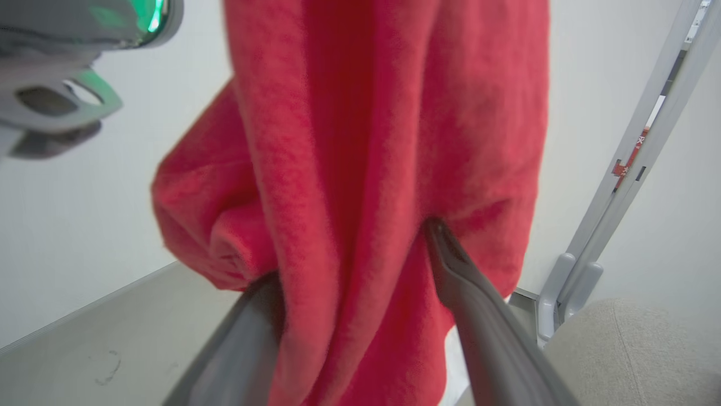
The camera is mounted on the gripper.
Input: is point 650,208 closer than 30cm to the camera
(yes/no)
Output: No
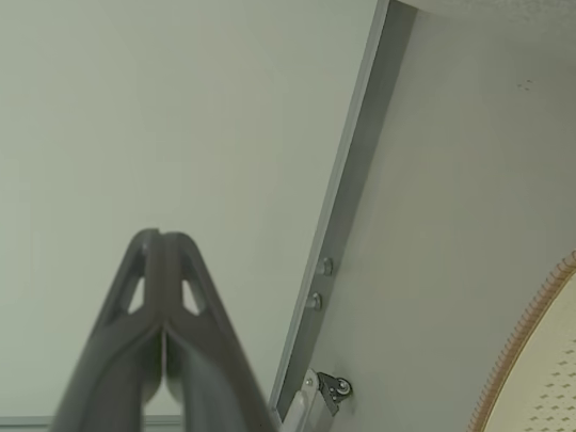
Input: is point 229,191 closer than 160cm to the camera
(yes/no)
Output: Yes
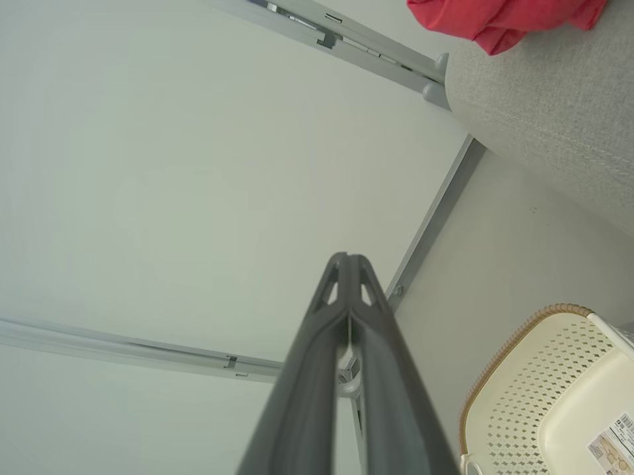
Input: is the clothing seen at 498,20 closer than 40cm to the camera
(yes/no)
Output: Yes
